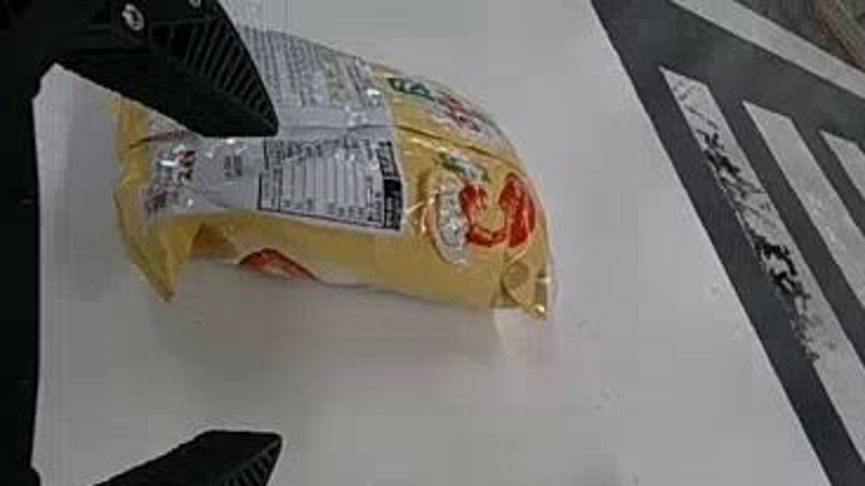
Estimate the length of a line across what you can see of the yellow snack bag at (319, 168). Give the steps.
True size ≈ 21.1 cm
Edge pixels: (121, 159), (528, 179)
Size in the image = √((528 − 121)² + (179 − 159)²) = 407 px
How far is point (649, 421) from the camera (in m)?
0.36
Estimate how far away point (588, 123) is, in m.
0.52
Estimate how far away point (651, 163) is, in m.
0.54
